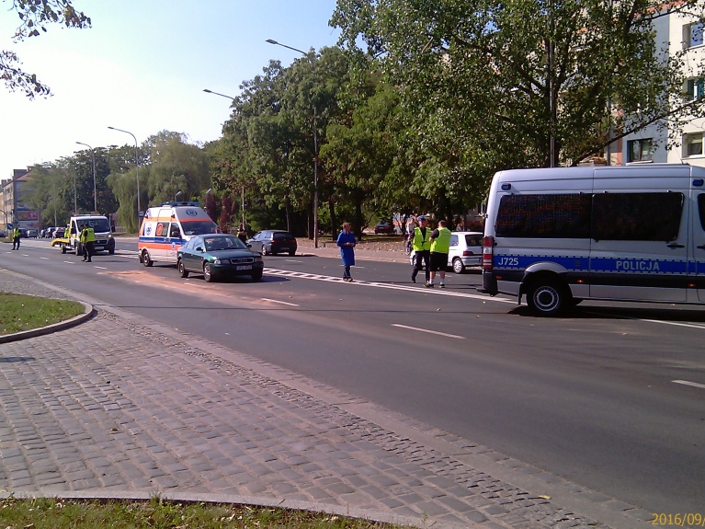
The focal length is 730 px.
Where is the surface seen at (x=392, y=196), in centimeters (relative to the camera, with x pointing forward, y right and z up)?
(4437, 245, 414)

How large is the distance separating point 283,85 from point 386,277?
36.7 m

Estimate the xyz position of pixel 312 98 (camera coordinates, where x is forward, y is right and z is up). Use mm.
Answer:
(51616, -2880, 11748)

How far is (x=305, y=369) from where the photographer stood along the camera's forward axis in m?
9.37

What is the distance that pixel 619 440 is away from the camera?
20.5 feet

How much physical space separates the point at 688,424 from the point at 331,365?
4390 millimetres

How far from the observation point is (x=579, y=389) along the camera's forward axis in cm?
812

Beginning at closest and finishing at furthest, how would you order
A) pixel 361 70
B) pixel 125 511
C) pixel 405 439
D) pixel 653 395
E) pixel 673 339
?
pixel 125 511
pixel 405 439
pixel 653 395
pixel 673 339
pixel 361 70

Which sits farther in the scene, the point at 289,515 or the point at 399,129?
the point at 399,129

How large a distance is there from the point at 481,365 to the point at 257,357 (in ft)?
10.1

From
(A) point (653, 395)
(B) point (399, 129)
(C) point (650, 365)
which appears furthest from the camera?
(B) point (399, 129)

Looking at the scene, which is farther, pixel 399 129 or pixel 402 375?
pixel 399 129

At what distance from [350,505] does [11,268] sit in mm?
31322

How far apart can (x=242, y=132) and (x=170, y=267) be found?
32722 mm

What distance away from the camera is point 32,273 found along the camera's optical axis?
28559 millimetres

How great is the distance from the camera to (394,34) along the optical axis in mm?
29005

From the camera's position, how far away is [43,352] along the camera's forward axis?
10.4 meters

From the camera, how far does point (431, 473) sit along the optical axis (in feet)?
17.6

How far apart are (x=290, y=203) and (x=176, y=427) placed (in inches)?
2128

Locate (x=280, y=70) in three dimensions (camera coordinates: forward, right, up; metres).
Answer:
(59.66, -5.90, 15.94)

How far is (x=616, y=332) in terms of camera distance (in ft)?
40.5

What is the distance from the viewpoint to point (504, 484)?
204 inches
